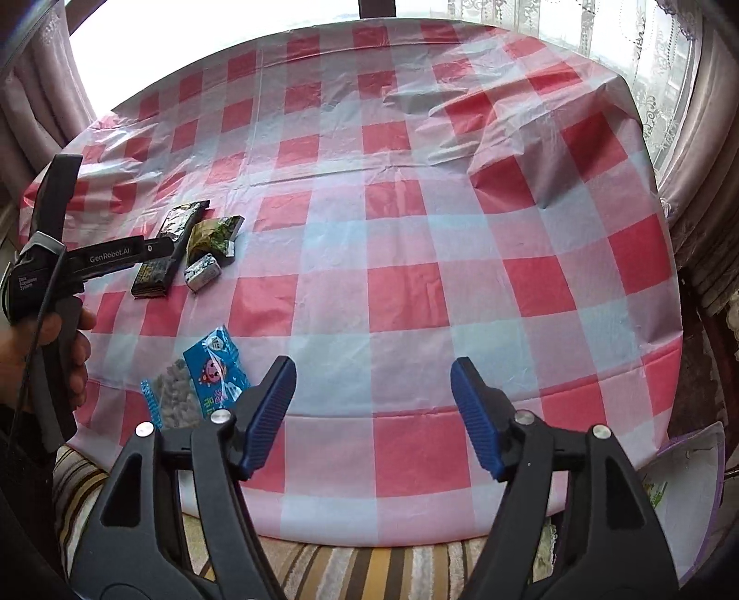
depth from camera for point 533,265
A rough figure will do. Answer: 21 centimeters
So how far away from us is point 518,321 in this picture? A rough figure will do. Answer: 19 centimeters
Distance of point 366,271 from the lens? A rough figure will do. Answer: 22 centimeters
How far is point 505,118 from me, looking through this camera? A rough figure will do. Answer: 24 centimeters
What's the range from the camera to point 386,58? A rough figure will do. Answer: 33 centimeters
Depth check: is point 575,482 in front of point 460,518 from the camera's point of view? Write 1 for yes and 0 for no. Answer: 1
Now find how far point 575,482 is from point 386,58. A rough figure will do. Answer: 49 centimeters
